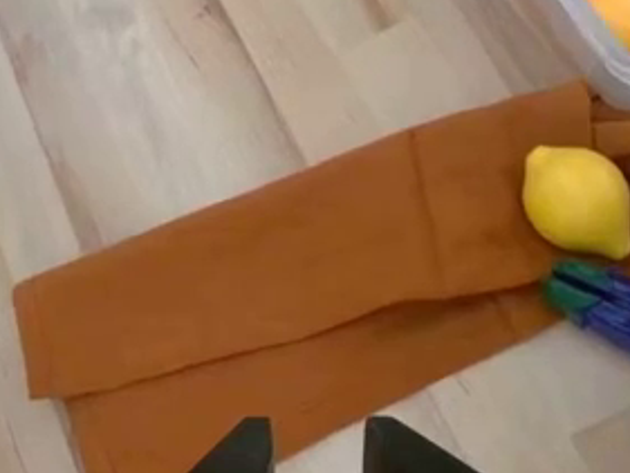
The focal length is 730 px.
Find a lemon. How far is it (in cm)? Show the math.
Pixel: (577, 200)
Opposite edges: (577, 146), (577, 252)
Size in pixels = 252 - 146 = 106 px
Real size ≈ 4.9 cm
Distance from the camera = focal length × real size / size in pixels = 730 × 4.9 / 106 = 33.7 cm
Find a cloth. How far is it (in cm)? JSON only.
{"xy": [288, 294], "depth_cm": 37.9}
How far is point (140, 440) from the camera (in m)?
0.38
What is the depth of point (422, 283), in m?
0.35
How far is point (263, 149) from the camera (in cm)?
41.3
